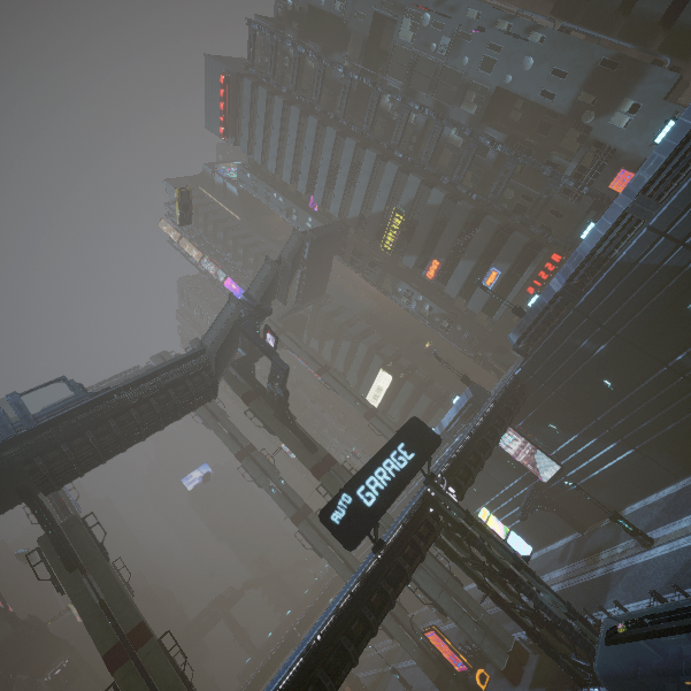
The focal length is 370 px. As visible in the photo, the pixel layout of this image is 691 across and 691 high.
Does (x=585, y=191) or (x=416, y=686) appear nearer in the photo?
(x=585, y=191)

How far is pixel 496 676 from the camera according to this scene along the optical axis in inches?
1041

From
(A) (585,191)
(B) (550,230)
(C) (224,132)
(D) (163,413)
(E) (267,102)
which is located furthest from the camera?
(C) (224,132)

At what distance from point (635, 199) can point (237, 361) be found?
31.2 meters

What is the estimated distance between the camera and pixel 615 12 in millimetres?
26375

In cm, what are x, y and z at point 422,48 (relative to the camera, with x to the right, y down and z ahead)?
(728, -2811, 3432)

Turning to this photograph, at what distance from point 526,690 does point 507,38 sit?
155 feet

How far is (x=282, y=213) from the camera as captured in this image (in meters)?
54.6

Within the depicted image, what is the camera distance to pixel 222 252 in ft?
220

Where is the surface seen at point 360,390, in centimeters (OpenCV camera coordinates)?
(245, 739, 6108)

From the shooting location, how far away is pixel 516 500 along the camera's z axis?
33798 millimetres

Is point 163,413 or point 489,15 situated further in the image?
point 489,15

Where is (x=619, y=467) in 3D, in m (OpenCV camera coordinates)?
(19.56, 8.70, 26.12)

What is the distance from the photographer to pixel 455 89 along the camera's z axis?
33920 millimetres

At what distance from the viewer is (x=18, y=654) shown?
178 ft

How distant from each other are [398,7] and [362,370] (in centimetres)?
4468

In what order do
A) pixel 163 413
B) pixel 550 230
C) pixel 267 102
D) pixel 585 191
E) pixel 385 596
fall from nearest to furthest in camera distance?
1. pixel 385 596
2. pixel 163 413
3. pixel 585 191
4. pixel 550 230
5. pixel 267 102

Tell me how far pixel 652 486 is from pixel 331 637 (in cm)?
2443

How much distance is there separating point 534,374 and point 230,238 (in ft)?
188

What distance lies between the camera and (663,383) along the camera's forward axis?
72.5 ft

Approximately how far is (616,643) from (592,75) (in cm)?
3545

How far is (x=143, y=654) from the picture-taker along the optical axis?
20516 millimetres

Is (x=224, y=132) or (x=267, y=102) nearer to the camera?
(x=267, y=102)
